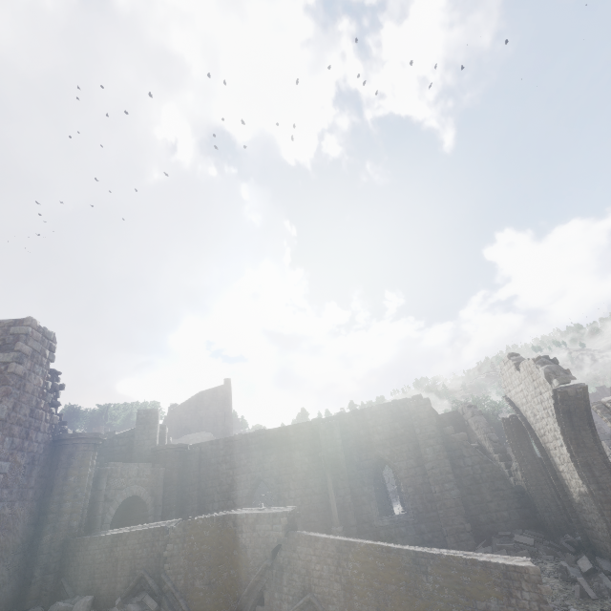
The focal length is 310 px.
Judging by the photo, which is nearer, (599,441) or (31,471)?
(599,441)

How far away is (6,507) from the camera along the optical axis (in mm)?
10875

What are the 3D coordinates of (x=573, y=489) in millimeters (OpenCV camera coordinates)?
(9779, 6711, 11156)

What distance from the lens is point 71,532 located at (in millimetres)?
12508

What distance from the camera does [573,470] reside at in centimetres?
1079

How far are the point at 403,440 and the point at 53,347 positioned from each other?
18562 mm

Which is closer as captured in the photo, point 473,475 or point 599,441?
point 599,441

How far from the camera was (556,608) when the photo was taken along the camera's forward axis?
26.7ft

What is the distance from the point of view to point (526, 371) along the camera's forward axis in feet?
40.0

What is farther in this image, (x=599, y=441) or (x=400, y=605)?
(x=599, y=441)

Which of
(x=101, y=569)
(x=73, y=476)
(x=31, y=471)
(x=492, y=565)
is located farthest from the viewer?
(x=73, y=476)

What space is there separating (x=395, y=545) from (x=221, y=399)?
5064 cm

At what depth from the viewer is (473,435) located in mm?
23797

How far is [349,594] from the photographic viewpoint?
26.0ft

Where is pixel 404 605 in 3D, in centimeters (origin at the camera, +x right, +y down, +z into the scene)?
(242, 734, 747)

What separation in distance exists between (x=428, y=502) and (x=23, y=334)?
67.1 feet

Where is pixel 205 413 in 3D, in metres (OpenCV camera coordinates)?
(-17.27, 18.75, 52.88)

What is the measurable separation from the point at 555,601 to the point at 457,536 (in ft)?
21.9

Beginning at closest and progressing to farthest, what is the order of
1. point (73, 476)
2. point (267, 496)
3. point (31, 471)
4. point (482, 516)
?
point (31, 471) < point (73, 476) < point (482, 516) < point (267, 496)

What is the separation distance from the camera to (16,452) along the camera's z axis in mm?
11547

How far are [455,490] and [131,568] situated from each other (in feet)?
48.5

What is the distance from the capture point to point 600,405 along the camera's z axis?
8.38 meters

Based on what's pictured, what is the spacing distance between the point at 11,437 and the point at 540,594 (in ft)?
55.3
